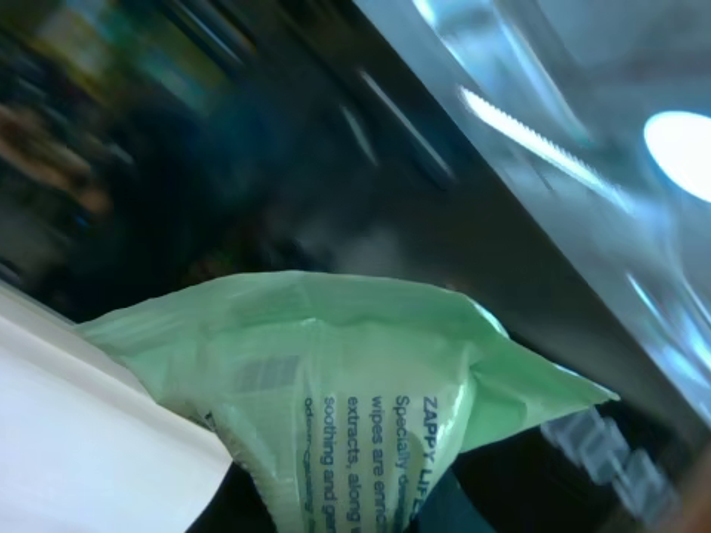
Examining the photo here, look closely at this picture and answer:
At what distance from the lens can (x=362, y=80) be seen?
24.51 inches

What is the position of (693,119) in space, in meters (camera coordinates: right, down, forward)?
(0.491, -0.213, 0.693)

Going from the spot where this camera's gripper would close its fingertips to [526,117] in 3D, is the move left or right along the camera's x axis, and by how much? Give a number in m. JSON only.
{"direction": "right", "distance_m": 0.262}

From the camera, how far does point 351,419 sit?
87 millimetres

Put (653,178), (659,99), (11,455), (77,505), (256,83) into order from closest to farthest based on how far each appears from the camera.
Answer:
(11,455) → (77,505) → (256,83) → (659,99) → (653,178)

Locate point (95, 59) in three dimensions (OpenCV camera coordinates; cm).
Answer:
(-27.2, -21.7, 49.9)

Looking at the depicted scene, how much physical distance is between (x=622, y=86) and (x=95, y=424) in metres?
0.82

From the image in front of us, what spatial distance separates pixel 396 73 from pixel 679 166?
0.48 meters

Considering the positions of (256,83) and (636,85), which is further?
(636,85)

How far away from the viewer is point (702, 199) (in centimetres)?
78.4

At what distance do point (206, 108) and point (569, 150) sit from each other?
56.5 centimetres

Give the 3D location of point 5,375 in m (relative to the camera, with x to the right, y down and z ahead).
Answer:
(-0.321, 0.100, 0.434)

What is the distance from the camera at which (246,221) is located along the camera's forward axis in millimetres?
597

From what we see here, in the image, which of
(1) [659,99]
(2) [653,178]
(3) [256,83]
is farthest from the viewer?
(2) [653,178]

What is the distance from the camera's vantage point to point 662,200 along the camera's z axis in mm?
816

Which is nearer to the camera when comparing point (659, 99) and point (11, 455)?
point (11, 455)

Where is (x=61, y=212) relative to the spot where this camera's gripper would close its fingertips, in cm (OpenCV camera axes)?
(-31.3, -9.2, 41.4)

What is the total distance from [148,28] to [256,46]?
11.9 centimetres

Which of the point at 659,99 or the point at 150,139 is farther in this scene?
the point at 659,99

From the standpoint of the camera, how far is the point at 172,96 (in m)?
0.54

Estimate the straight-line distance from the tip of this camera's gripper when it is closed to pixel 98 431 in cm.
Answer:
47.6

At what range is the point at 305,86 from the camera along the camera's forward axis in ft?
1.96

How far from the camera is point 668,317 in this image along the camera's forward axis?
92.0cm

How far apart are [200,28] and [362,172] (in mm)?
256

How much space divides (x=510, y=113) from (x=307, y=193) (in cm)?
33.7

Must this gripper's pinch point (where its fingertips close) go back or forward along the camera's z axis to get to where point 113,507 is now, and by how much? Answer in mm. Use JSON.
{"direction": "forward", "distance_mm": 405}

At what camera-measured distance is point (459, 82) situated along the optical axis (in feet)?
2.22
